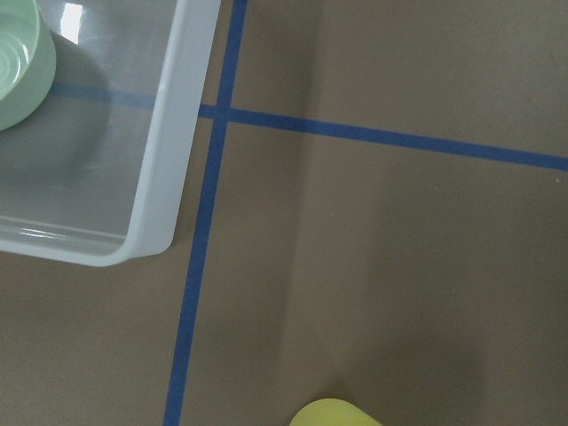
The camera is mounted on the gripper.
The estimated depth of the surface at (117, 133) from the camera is twenty-eight centimetres.
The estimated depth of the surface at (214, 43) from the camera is thirty centimetres.
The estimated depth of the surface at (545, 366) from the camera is twenty-seven centimetres.
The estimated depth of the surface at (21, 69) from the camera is twenty-nine centimetres.
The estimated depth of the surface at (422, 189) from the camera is twenty-nine centimetres.
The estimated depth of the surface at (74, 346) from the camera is twenty-six centimetres.
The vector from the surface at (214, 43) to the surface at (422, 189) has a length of eighteen centimetres.
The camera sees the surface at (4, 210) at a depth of twenty-seven centimetres.
